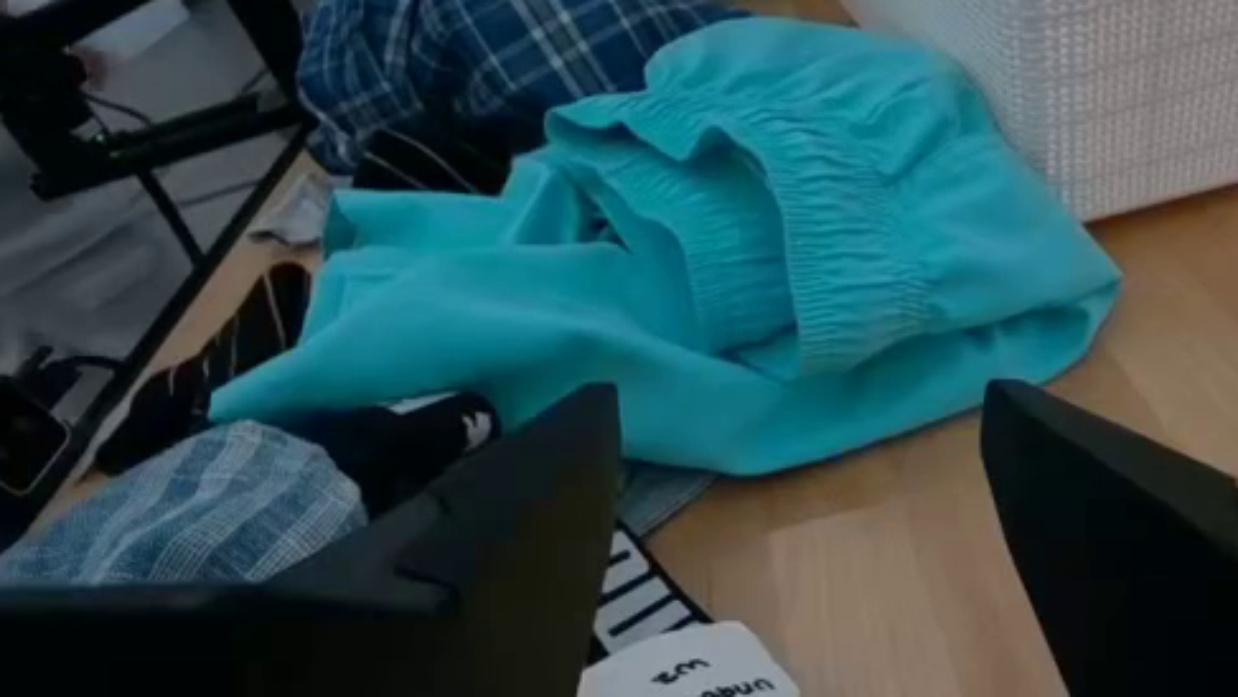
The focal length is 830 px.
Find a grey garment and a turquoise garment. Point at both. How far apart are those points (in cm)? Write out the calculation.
Grey garment: at (237, 502), depth ≈ 18.5 cm
Turquoise garment: at (761, 316), depth ≈ 27.7 cm
Gap in the image plane ≈ 12.8 cm
Depth gap = 27.7 - 18.5 = 9.2 cm
Distance = sqrt(gap in the image plane^2 + depth gap^2) = sqrt(12.8^2 + 9.2^2) = 15.8 cm
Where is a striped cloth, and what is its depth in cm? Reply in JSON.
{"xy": [469, 34], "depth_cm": 49.8}
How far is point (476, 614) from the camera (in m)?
0.061
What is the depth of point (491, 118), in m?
0.506
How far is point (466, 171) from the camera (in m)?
0.506
